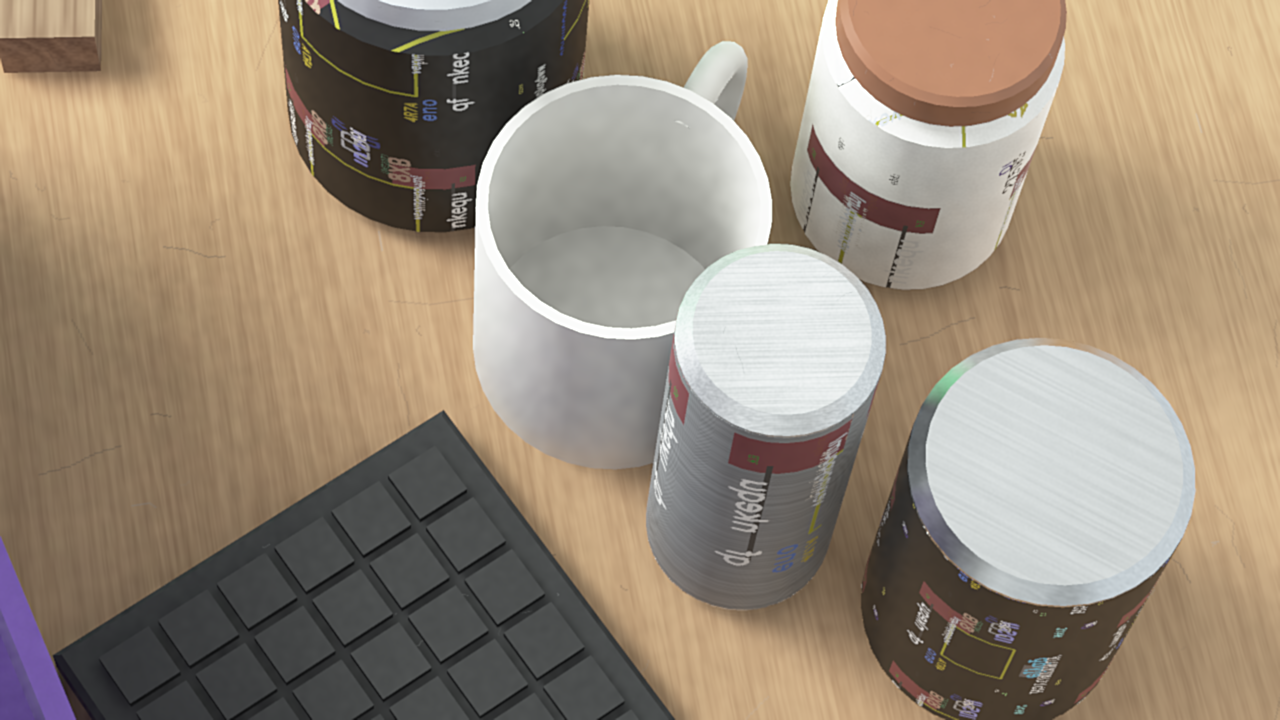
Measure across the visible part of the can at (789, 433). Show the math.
Physical span ~ 5.1 cm
Endpoints: (663, 405), (857, 449)
Apparent span = sqrt((857 - 663)**2 + (449 - 405)**2) = 199 px
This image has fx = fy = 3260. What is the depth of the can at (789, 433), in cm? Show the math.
Depth = focal length * physical span / apparent span = 3260 * 5.1 / 199 = 83.5 cm
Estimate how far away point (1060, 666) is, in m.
0.86
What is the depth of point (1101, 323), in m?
0.97
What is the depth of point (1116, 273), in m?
0.97
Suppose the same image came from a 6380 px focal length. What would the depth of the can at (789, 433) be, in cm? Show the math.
Depth = focal length * physical span / apparent span = 6380 * 5.1 / 199 = 163.5 cm
